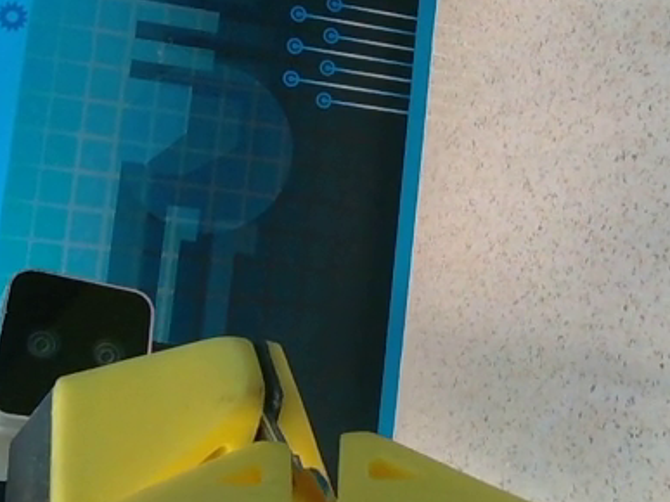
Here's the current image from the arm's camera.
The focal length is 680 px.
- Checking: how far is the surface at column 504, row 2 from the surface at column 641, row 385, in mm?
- I'd say 326 mm.
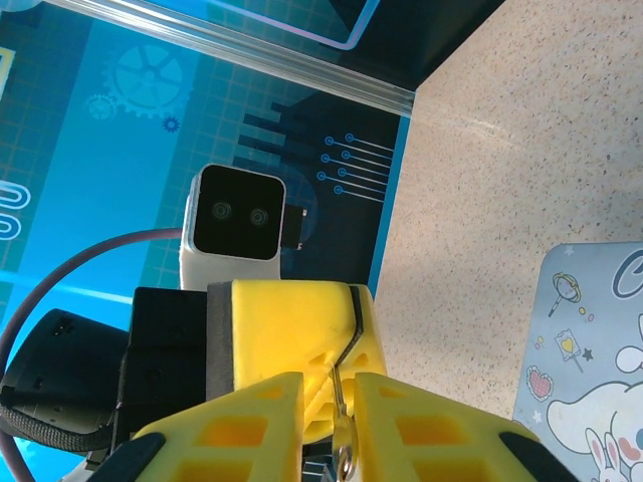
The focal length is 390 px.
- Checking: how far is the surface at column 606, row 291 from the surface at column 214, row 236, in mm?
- I'd say 188 mm.
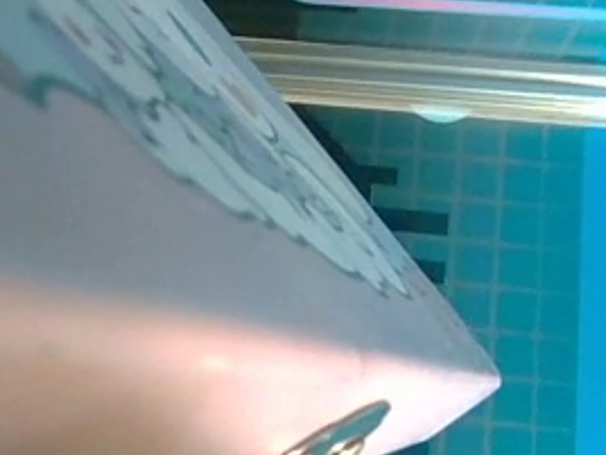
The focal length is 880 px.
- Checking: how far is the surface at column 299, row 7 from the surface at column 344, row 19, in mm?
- I'd say 40 mm.
